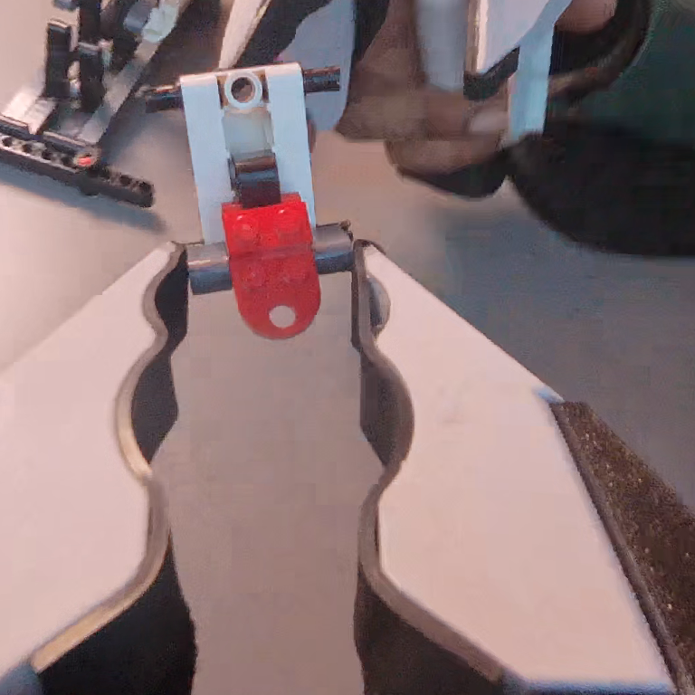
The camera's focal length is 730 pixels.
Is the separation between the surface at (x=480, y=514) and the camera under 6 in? Yes.
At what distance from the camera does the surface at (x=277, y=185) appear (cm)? Depth: 14.0 cm.
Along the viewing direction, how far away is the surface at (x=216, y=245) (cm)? I'd say 14.1 cm.
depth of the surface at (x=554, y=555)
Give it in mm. Estimated at 78 mm.
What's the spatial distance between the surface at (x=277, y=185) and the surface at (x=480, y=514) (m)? It comes to 0.081 m.
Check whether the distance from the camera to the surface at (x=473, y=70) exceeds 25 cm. No.
